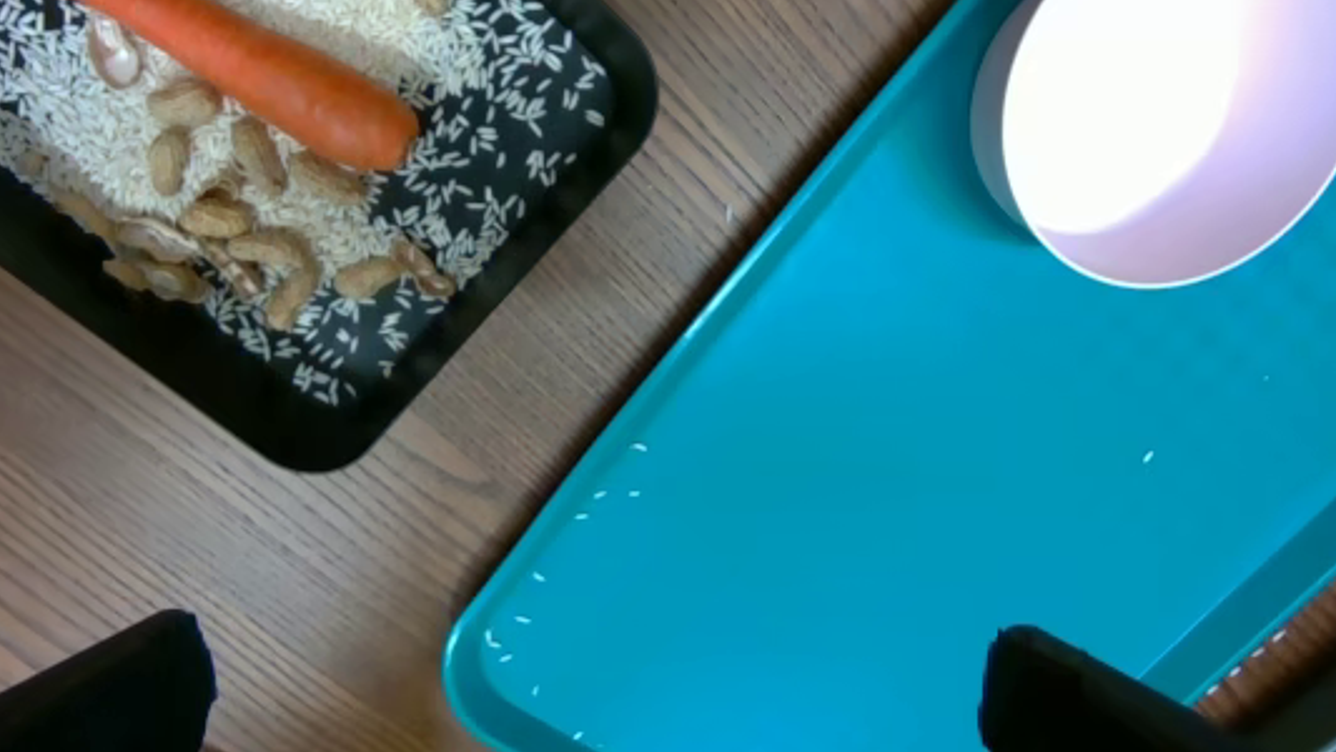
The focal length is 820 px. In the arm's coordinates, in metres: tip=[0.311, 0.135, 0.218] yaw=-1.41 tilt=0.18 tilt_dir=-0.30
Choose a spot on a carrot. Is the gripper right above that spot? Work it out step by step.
Carrot: at (299, 88)
Spot straight below the gripper: (549, 285)
Offset right in the picture ≈ -0.079 m
Offset up in the picture ≈ 0.070 m
Picture right, in the arm's axes = (cos(yaw), sin(yaw)) = (cos(-1.41), sin(-1.41)) = (0.160, -0.987)
Picture up, in the arm's axes = (-sin(yaw), cos(yaw)) = (0.987, 0.160)
Move = offset right · picture right + offset up · picture up = -0.079 · (0.160, -0.987) + 0.070 · (0.987, 0.160) = (0.056, 0.089) m
Target = tip + move = (0.311, 0.135) + (0.056, 0.089) = (0.367, 0.224) m
Distance to move = √(0.056² + 0.089²) = 0.105 m
Lined up (within 0.02 m)? 0.105 ≥ 0.02, so no
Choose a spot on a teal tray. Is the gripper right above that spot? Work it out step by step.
Teal tray: at (943, 444)
Spot straight below the gripper: (549, 285)
Offset right in the picture ≈ 0.163 m
Offset up in the picture ≈ -0.068 m
Picture right, in the arm's axes = (cos(yaw), sin(yaw)) = (cos(-1.41), sin(-1.41)) = (0.160, -0.987)
Picture up, in the arm's axes = (-sin(yaw), cos(yaw)) = (0.987, 0.160)
Move = offset right · picture right + offset up · picture up = 0.163 · (0.160, -0.987) + (-0.068) · (0.987, 0.160) = (-0.041, -0.172) m
Target = tip + move = (0.311, 0.135) + (-0.041, -0.172) = (0.270, -0.037) m
Distance to move = √((-0.041)² + (-0.172)²) = 0.177 m
Lined up (within 0.02 m)? 0.177 ≥ 0.02, so no
